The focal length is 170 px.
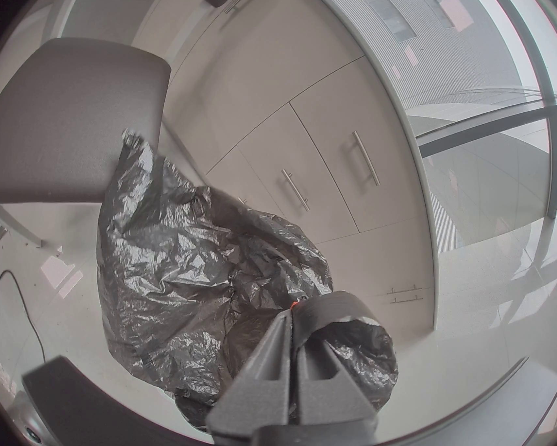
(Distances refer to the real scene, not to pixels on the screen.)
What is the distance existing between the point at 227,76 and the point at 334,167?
0.421 m

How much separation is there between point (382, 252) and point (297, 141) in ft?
1.507

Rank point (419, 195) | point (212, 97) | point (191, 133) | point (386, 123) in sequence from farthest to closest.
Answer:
1. point (191, 133)
2. point (212, 97)
3. point (419, 195)
4. point (386, 123)

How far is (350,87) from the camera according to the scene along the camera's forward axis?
311mm

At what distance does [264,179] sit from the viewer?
0.559 meters

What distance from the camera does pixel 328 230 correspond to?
571mm

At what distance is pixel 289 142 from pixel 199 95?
0.359 metres

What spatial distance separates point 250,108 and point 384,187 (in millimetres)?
442

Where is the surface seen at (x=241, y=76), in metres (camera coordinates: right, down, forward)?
(-0.110, -0.413, 0.388)

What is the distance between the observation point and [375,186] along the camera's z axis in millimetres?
419

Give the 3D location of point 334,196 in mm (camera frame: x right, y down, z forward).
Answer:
(168, -81, 490)

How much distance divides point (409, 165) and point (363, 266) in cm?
40.1

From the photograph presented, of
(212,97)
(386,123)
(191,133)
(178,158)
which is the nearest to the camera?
(386,123)

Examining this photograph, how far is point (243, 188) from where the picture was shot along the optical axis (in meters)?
0.620

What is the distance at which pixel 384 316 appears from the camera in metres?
0.718

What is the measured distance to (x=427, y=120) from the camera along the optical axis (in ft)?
1.773

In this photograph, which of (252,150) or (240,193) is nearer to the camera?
(252,150)

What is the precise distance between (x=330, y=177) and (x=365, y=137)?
14.3cm

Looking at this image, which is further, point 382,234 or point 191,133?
point 191,133

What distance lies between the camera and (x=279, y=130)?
44.5cm

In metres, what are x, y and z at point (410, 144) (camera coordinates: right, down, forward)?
(0.311, -0.190, 0.313)

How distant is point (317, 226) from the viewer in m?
0.582
